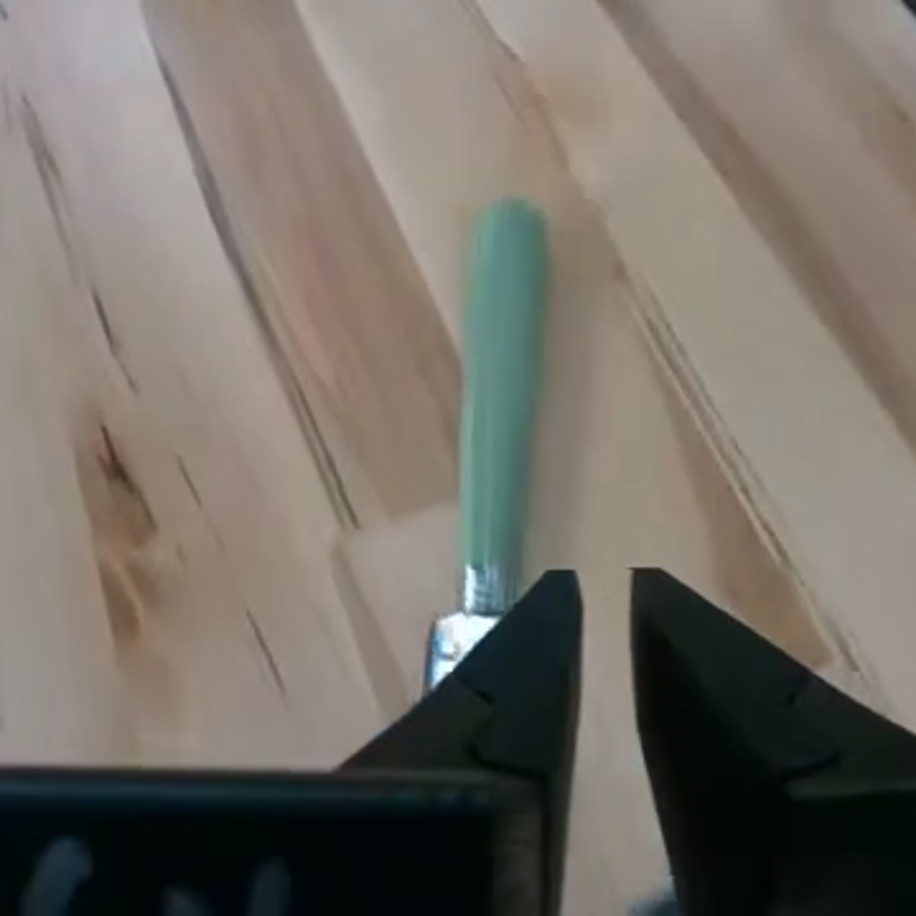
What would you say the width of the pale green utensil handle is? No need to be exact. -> about 14 mm
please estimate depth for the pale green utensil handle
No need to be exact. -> about 180 mm
